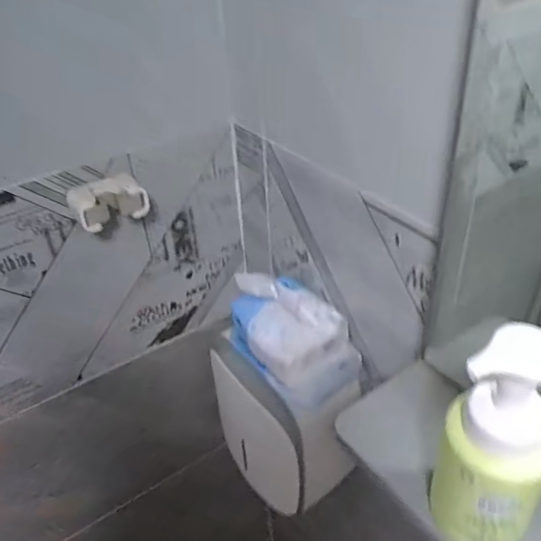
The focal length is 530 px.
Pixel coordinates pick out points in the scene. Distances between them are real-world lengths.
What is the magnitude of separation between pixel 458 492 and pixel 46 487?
2.236 feet

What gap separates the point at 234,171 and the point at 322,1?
25.2 cm

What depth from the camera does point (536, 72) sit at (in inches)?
39.47

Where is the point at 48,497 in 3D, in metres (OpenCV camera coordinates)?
(-0.340, 0.348, 0.814)

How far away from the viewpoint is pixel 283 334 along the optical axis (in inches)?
23.55

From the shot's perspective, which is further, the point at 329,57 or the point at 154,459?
the point at 154,459

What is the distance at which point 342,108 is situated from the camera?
549 millimetres

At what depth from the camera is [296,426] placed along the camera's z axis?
60.7 centimetres

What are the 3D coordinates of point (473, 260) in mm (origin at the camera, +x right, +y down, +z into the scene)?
(447, -21, 1171)

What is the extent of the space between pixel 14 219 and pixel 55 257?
0.202 feet

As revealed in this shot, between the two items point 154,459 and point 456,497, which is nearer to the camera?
point 456,497

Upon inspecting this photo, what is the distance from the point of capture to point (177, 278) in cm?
74.6

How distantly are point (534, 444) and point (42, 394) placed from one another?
62.0 cm

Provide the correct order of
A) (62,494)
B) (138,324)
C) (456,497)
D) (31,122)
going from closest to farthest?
(456,497)
(31,122)
(138,324)
(62,494)

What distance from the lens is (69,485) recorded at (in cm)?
83.4

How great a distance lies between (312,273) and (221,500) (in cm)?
67.1

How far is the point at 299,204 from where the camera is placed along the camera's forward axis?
621 mm

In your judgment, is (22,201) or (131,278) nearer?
(22,201)

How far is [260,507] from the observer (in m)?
1.160

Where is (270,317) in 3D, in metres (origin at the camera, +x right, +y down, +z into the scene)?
(0.000, 0.054, 0.607)

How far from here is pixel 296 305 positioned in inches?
22.59

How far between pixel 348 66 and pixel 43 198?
1.134ft

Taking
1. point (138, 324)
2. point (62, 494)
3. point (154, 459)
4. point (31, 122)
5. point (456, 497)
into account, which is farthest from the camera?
point (154, 459)
